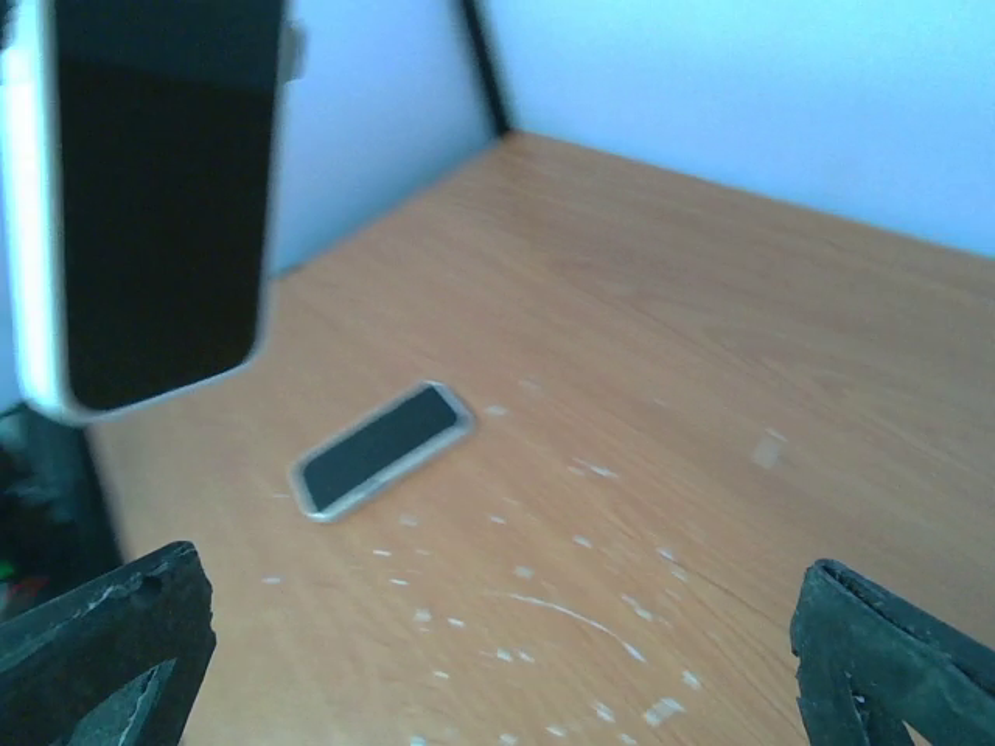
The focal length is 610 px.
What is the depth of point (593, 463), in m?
0.47
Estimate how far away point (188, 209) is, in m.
0.17
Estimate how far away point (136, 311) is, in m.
0.16
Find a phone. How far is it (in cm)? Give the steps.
Position in the image: (381, 449)
Endpoints: (299, 502), (457, 400)
Span in the image = sqrt((457 - 299)^2 + (502 - 400)^2) = 188 px
Physical span: about 15.8 cm
Distance from the camera = focal length * physical span / span in the image = 610 * 15.8 / 188 = 51.3 cm
